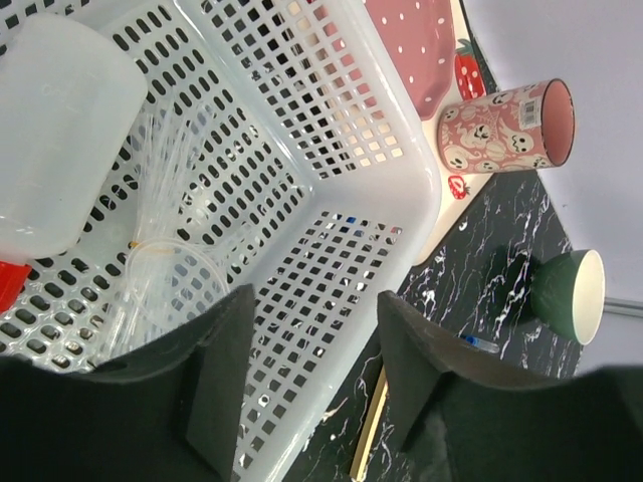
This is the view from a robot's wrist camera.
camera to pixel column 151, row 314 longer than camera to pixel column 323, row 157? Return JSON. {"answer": false}
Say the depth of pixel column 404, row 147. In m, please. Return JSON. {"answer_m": 0.276}
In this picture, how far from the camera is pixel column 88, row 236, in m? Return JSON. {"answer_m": 0.234}
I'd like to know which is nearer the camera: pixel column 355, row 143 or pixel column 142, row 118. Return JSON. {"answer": "pixel column 142, row 118"}
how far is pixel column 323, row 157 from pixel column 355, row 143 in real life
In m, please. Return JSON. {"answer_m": 0.033}
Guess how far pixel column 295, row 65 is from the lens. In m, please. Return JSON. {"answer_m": 0.264}
